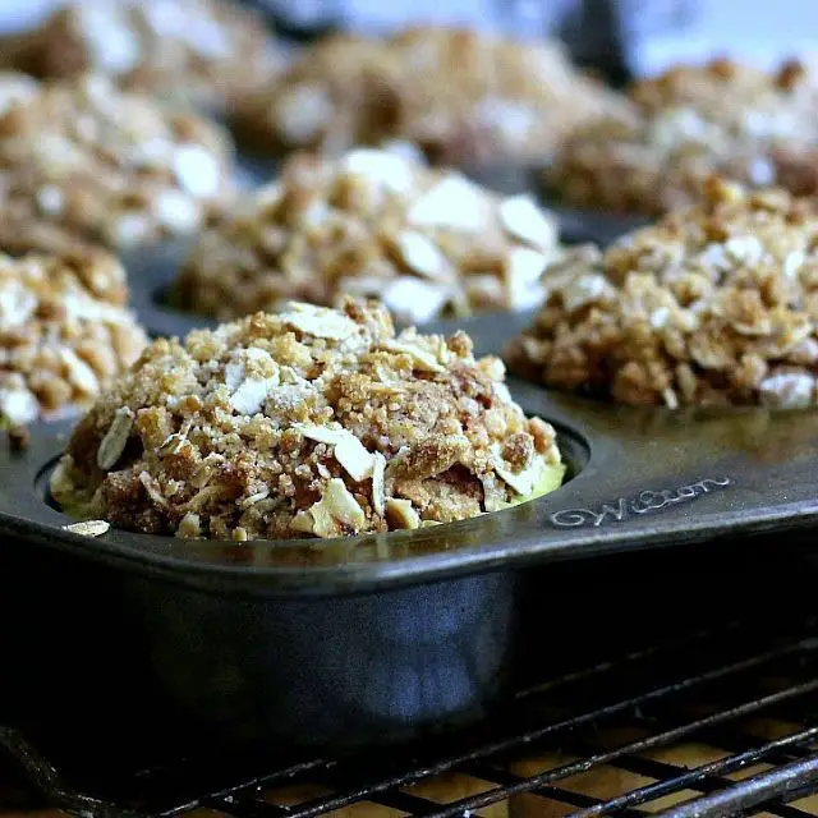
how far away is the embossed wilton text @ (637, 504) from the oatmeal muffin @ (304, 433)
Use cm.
5 centimeters
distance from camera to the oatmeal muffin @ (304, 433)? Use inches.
11 inches
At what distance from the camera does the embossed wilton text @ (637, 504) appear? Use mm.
291 millimeters
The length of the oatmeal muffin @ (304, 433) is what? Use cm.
7 centimeters
